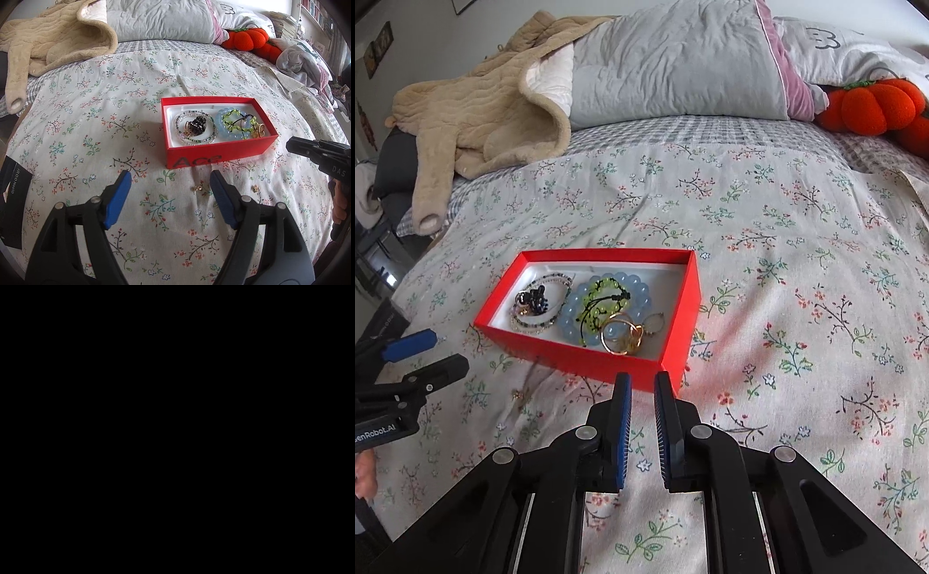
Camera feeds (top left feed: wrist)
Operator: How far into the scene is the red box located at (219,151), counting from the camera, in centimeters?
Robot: 16.6 centimeters
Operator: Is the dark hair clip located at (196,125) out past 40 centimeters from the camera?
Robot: No
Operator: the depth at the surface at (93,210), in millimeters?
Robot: 61 millimeters
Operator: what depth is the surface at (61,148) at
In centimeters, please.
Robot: 19.1 centimeters
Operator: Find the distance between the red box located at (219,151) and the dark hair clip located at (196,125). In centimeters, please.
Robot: 4.6 centimeters
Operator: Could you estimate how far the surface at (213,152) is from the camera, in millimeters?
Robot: 166 millimeters
